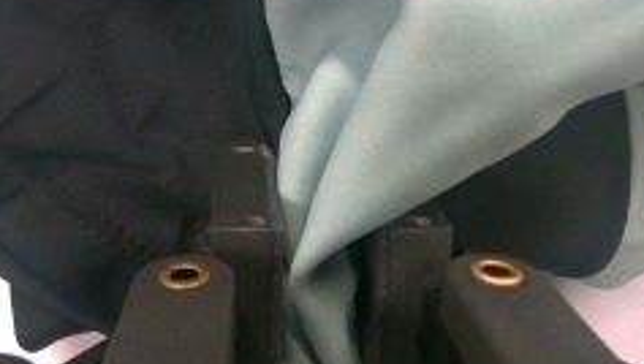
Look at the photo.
How far is the spot at (72, 107) from where the picture was taken?
13.1cm

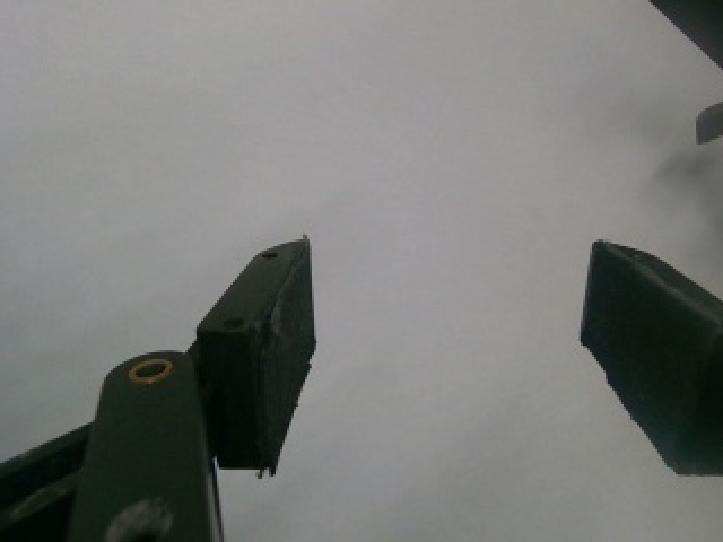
How far is the spot at (536, 299) from where the picture was taken?
24.8cm

